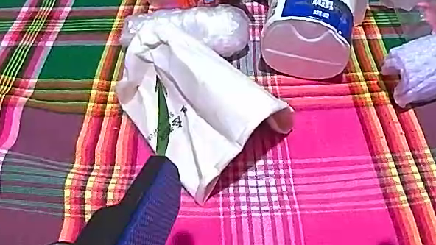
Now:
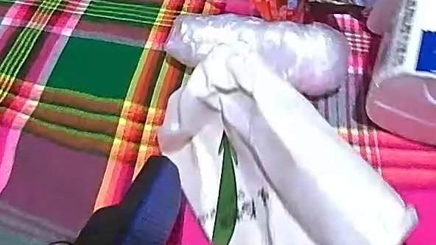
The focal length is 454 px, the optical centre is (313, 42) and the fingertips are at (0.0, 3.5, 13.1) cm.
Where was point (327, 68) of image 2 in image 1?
[231, 33]
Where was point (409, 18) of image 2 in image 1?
out of view
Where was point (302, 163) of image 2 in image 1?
[201, 79]
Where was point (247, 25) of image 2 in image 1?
[173, 14]
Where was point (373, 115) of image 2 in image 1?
[269, 61]
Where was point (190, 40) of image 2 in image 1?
[135, 31]
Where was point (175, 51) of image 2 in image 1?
[126, 41]
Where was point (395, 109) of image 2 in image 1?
[281, 52]
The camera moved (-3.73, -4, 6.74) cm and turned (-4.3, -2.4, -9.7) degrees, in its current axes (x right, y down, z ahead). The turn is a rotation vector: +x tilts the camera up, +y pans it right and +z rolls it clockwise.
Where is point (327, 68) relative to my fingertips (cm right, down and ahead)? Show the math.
Same point in image 1: (231, 33)
Lens distortion: small
Without the rotation = (231, 33) rotated by (4.3, 2.4, 9.7) degrees = (256, -13)
Shift in y = -13 - 68 = -81 px
Pixels from centre = -13 - 42 = -55 px
Depth = (focal length * move down - pixels from centre * move ahead) / shift = (454 * (-4) - (-55) * 6.74) / (-81) = (-1816 - (-370.7)) / (-81) = -1445.3 / (-81) = 17.8 cm
Right of the camera = (x - centre x) * depth / focal length = (327 - 313) * 17.8 / 454 = 0.5 cm
Down from the camera = (y - centre y) * depth / focal length = (68 - 42) * 17.8 / 454 = 1.0 cm
Offset = (right, down, depth) - fingertips = (0.5, 1.0, 17.8) - (0.0, 3.5, 13.1) = (0.5, -2.5, 4.7) cm
Between the fingers? no
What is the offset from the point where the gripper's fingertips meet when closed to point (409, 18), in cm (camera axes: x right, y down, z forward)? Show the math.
Same point in image 1: out of view, so can't triangulate
Depth by eye: about 17.2 cm
Right of the camera = (x - centre x) * depth / focal length = (409 - 313) * 17.2 / 454 = 3.6 cm
Down from the camera = (y - centre y) * depth / focal length = (18 - 42) * 17.2 / 454 = -0.9 cm
Offset = (right, down, depth) - fingertips = (3.6, -0.9, 17.2) - (0.0, 3.5, 13.1) = (3.6, -4.4, 4.1) cm
Between the fingers? no
